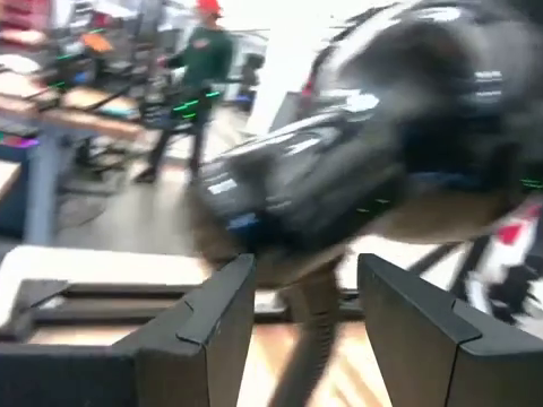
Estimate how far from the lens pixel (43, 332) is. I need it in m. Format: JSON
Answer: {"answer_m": 0.408}
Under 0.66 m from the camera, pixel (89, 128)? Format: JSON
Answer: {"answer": false}
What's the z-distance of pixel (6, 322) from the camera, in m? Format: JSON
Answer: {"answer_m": 0.387}
